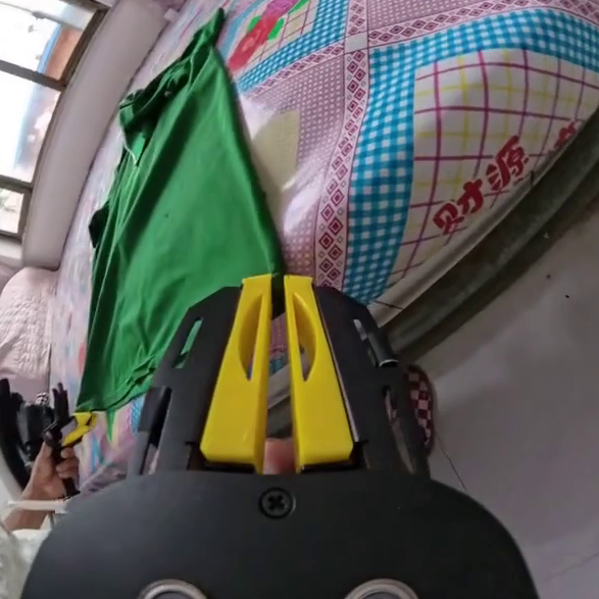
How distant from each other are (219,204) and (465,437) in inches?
40.70

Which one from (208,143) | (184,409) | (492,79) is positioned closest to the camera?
(184,409)

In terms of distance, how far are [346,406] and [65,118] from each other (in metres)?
2.255

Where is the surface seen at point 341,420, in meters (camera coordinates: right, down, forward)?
(0.011, 0.030, 0.068)

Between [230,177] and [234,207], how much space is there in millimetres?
38

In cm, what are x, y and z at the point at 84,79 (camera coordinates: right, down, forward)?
(-130.8, -133.6, 112.3)

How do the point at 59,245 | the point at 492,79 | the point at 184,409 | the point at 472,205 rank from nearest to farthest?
1. the point at 184,409
2. the point at 492,79
3. the point at 472,205
4. the point at 59,245

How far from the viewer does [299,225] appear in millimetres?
223

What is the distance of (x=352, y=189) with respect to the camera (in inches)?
7.75

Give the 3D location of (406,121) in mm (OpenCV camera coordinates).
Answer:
(77, -124, 173)

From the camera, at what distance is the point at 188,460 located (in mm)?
58

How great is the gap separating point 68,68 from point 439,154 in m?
2.309

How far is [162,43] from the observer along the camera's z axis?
950 millimetres

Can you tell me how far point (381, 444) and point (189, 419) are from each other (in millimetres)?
47

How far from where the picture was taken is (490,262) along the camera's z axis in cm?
32.1

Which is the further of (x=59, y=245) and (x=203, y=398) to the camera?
(x=59, y=245)

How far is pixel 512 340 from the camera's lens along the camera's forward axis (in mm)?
775

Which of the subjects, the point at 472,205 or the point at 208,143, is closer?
the point at 472,205

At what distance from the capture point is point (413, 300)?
1.265ft

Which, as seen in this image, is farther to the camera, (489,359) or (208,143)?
(489,359)

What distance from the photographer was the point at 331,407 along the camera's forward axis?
0.233 feet

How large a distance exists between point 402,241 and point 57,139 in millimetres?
2253

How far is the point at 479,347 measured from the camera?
2.816ft
